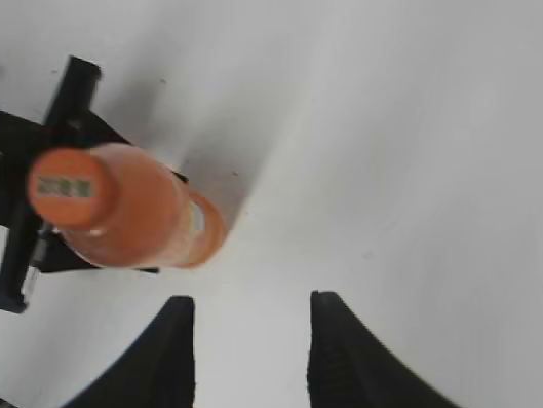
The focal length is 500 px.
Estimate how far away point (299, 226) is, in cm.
41.5
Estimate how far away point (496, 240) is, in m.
0.402
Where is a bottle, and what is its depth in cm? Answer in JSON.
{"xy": [121, 210], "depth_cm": 19.9}
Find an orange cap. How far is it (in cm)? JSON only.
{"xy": [73, 187], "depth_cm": 18.4}
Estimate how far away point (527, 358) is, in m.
0.393
